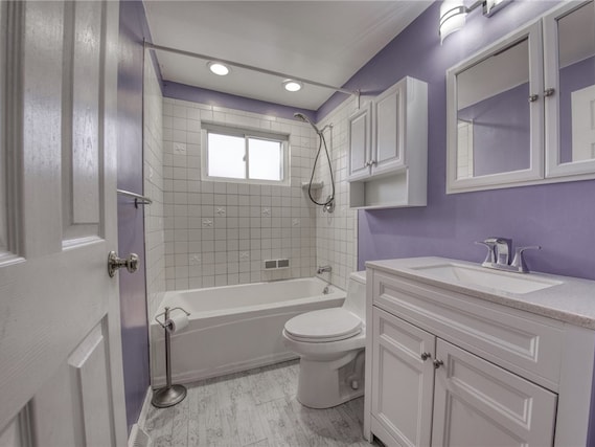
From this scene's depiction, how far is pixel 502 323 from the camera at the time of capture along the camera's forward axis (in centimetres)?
70

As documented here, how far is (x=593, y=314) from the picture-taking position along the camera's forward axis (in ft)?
1.77

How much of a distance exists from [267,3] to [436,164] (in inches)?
55.4

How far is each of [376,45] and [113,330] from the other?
2.26 meters

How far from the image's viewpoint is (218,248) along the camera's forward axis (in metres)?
2.62

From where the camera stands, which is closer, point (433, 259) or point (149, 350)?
point (433, 259)

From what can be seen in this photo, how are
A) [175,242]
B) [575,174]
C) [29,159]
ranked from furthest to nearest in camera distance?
[175,242] > [575,174] > [29,159]

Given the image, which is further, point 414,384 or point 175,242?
point 175,242

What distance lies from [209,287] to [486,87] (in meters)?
2.64

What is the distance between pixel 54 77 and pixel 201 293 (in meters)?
2.30

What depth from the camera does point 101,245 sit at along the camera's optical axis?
2.04 feet

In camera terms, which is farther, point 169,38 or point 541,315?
point 169,38

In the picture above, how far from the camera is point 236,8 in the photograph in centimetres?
158

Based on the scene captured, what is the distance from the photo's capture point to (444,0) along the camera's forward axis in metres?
1.33

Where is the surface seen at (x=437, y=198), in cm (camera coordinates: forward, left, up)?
(143, -83, 15)

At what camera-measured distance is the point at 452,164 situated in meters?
1.33

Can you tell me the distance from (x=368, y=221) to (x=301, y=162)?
1.25 meters

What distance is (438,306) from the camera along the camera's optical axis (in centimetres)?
89

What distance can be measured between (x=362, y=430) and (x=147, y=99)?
8.09 ft

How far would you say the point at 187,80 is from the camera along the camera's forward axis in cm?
240

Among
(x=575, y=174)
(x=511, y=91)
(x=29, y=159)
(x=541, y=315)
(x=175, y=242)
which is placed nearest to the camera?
(x=29, y=159)

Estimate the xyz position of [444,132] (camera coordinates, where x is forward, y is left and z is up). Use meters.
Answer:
(1.39, -0.85, 0.52)

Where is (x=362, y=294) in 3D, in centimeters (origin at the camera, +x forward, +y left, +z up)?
(168, -45, -48)
